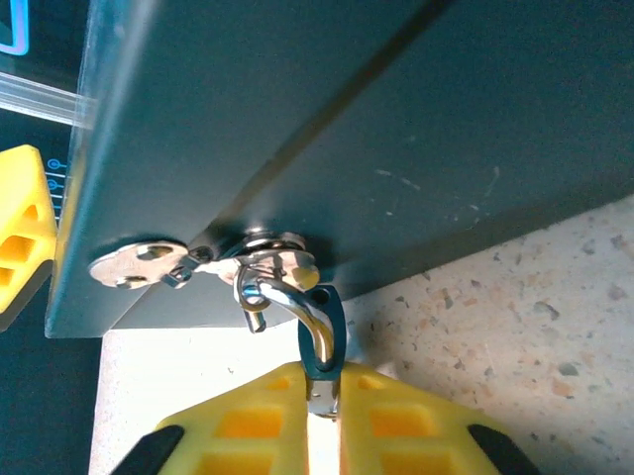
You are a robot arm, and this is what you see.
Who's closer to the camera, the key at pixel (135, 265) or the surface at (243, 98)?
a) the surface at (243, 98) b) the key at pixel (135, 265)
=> a)
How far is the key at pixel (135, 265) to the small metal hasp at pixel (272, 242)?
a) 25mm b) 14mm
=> a)
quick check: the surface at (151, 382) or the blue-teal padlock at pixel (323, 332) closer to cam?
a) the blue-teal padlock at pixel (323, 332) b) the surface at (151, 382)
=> a)
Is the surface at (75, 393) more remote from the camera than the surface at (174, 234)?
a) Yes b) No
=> a)
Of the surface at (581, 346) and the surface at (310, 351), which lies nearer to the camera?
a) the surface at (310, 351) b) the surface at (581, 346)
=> b)
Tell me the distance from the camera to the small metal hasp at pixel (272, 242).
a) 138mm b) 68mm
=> b)
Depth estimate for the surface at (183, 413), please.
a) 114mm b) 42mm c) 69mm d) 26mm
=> c)
